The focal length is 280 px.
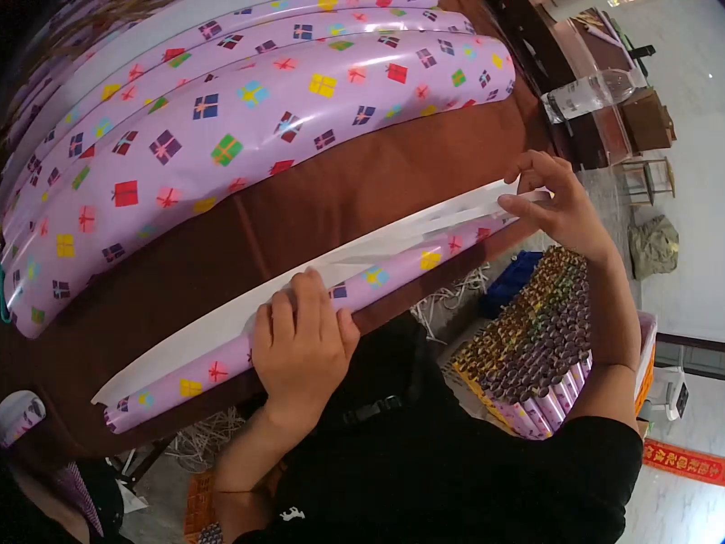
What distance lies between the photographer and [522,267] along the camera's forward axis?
54.49 inches

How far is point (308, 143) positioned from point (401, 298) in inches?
7.13

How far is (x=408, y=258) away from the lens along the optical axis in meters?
0.267

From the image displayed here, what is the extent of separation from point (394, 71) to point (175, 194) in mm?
223

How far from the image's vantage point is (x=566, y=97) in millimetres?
311

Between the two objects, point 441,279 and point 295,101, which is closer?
point 295,101

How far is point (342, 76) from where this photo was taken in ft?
0.652

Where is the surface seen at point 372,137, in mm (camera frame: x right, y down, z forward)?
(9, -143, 271)

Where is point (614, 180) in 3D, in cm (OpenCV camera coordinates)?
(263.5, -99.8, 191.2)

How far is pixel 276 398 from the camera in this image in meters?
0.219

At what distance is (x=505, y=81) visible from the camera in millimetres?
292

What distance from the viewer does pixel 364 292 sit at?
252mm

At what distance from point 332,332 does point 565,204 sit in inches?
9.22

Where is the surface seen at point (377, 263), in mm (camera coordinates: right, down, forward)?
(15, -8, 265)

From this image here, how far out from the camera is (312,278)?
0.774 feet

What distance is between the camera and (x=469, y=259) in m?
0.323

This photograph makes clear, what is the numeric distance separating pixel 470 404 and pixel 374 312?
877mm

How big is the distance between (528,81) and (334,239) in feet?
1.549

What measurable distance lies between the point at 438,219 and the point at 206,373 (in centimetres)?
25.6
